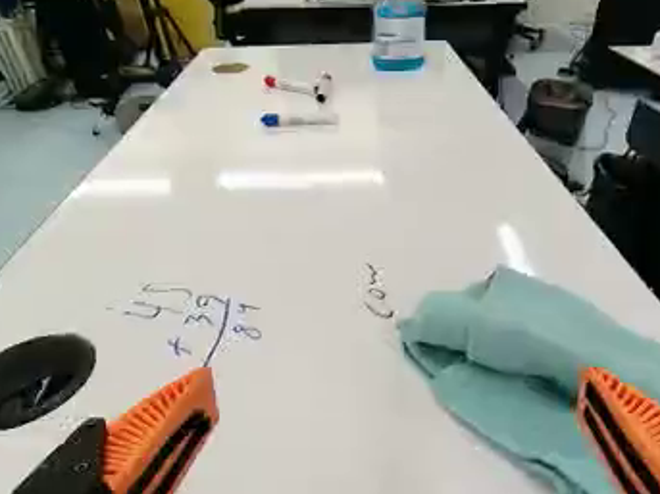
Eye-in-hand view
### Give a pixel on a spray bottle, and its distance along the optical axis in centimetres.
(401, 31), 92.8 cm

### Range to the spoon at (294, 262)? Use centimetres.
Spoon not found.

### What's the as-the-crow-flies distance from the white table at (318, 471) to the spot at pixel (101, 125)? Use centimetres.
~315.3 cm.

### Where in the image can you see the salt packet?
Not found.

